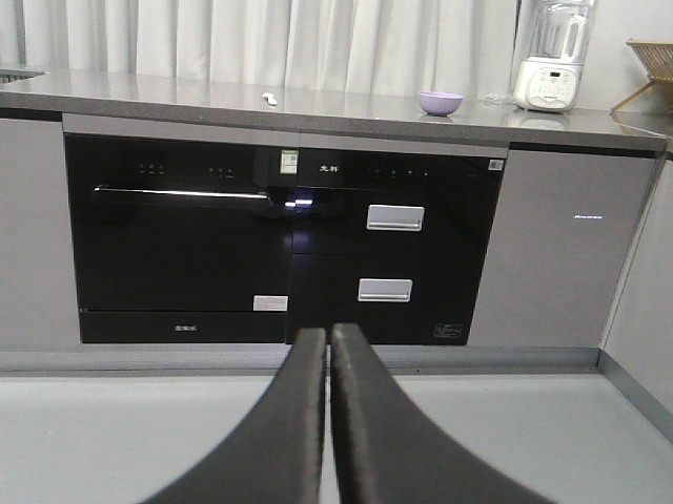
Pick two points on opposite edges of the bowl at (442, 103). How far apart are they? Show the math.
True span ≈ 10.8 cm
Edge pixels: (420, 102), (459, 105)
Span in pixels = √((459 − 420)² + (105 − 102)²) = 39 px
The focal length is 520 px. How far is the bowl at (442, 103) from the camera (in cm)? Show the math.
Distance from the camera = focal length × true span / span in pixels = 520 × 10.8 / 39 = 144.0 cm
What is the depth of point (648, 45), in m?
1.874
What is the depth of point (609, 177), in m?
1.507
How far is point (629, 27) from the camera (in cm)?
195.6
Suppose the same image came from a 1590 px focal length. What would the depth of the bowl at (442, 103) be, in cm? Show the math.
Distance from the camera = focal length × true span / span in pixels = 1590 × 10.8 / 39 = 440.3 cm
